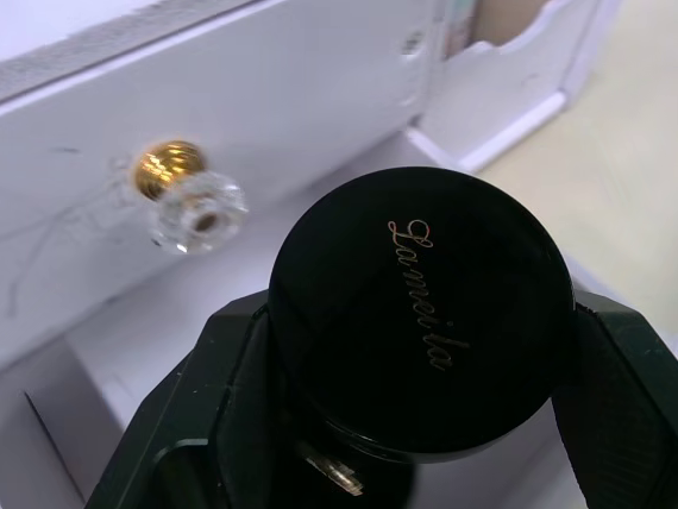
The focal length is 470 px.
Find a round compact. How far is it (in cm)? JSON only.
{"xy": [422, 302], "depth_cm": 7.7}
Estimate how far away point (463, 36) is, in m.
0.183
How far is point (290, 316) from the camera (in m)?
0.075
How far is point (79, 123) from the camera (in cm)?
7.9
